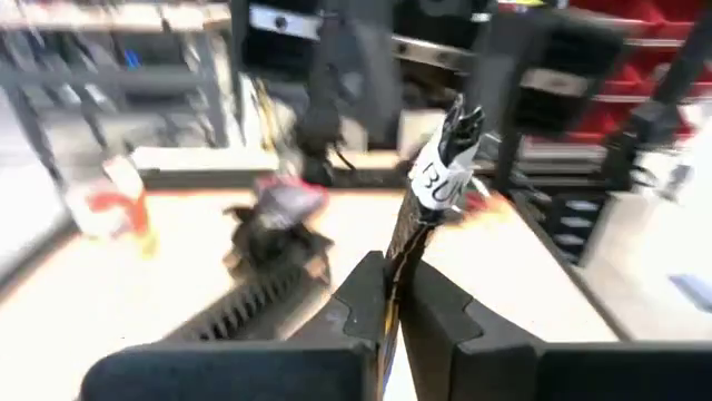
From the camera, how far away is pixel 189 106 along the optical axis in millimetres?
2588

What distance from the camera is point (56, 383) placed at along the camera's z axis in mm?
344

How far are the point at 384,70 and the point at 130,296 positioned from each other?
451 mm

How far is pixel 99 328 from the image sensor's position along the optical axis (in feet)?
1.314

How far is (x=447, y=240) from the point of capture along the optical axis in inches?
22.35

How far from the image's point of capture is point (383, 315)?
0.224 ft

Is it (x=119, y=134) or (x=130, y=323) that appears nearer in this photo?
(x=130, y=323)

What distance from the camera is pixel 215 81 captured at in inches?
97.14

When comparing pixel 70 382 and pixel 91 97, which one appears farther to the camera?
pixel 91 97

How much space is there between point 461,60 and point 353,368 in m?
0.177

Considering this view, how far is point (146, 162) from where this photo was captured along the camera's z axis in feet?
2.452

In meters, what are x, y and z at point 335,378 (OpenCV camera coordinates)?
(-0.002, 0.017, 0.035)

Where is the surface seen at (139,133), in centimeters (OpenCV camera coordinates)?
(-176.5, -56.7, 287.3)

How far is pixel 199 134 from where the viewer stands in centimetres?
286.5

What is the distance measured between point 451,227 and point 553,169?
323 mm

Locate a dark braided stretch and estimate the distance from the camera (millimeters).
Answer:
(401, 251), 83 millimeters

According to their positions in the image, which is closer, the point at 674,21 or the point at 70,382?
the point at 70,382

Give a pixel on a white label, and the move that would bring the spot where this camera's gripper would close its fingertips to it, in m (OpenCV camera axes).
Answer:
[433,184], offset (0.004, -0.023, -0.040)

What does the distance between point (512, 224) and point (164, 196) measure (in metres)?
0.618
